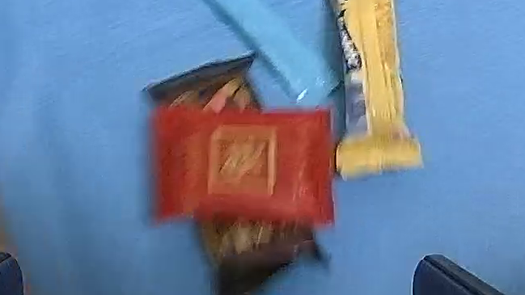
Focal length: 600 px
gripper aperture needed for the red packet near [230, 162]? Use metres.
0.049 m

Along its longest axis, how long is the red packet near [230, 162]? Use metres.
That's around 0.080 m.

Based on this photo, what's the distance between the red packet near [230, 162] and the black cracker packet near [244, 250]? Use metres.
0.039 m or so.

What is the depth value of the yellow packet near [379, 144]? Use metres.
It's roughly 0.270 m from the lens.

